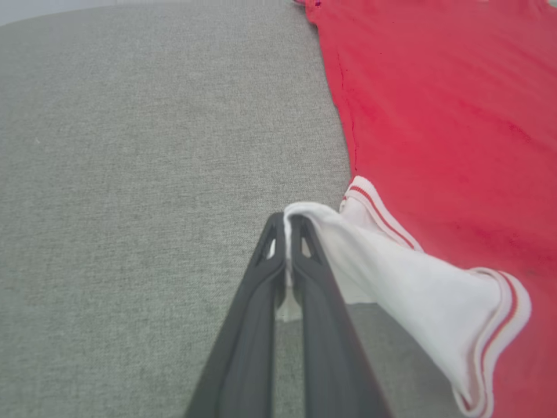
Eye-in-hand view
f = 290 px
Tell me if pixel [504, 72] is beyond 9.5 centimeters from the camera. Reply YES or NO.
YES
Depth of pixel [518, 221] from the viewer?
It's 15.9 centimeters away.
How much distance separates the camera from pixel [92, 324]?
Estimated at 14.9 centimeters.
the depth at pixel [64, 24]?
About 31.9 centimeters.
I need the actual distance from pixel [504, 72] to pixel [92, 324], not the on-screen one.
Roughly 36.2 centimeters in a straight line.
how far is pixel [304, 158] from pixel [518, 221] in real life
Around 14.0 centimeters, point to point.
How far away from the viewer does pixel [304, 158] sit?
Roughly 18.9 centimeters from the viewpoint.
